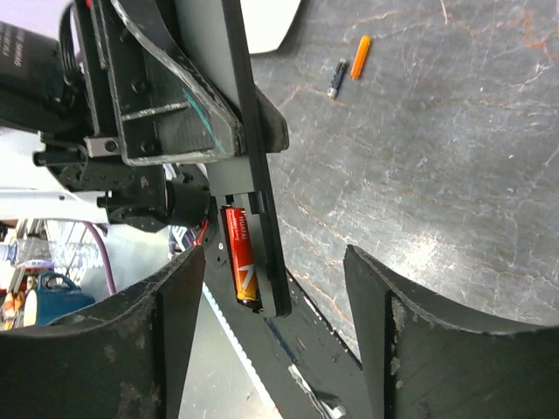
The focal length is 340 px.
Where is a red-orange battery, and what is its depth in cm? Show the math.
Location: (239, 239)
Opposite edges: (234, 207), (249, 305)
Size in the image = sqrt((249 - 234)^2 + (305 - 207)^2) = 99 px
Real size ≈ 4.5 cm
Depth = focal length * real size / size in the image = 340 * 4.5 / 99 = 15.5 cm
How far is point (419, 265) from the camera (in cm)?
29.4
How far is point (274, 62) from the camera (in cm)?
45.2
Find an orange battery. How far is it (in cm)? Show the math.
Location: (365, 43)
Opposite edges: (353, 78), (368, 36)
Size in the image = sqrt((368 - 353)^2 + (78 - 36)^2) = 45 px
Real size ≈ 4.5 cm
Depth = focal length * real size / size in the image = 340 * 4.5 / 45 = 34.0 cm
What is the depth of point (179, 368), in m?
0.111
